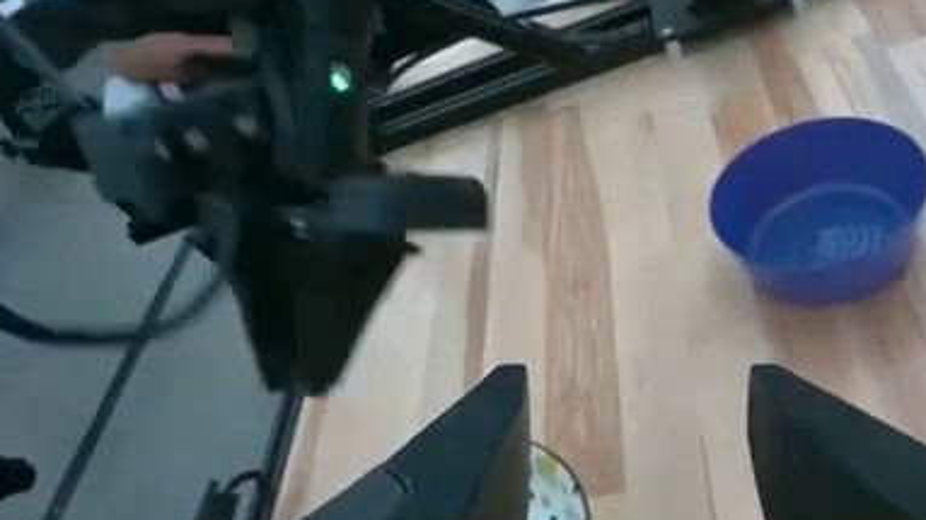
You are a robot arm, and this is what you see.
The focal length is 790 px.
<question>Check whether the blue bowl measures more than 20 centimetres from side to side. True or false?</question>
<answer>False.</answer>
